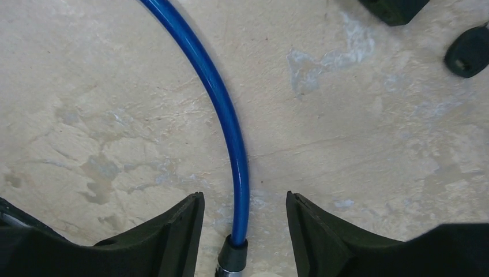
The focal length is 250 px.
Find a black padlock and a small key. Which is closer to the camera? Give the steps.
Black padlock: pixel (394, 11), depth ~ 13.0 cm
Small key: pixel (467, 53), depth ~ 15.4 cm
Depths: 13.0 < 15.4
Closer: black padlock
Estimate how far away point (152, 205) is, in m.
0.21
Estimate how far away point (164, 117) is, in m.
0.18
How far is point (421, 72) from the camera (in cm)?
16.4
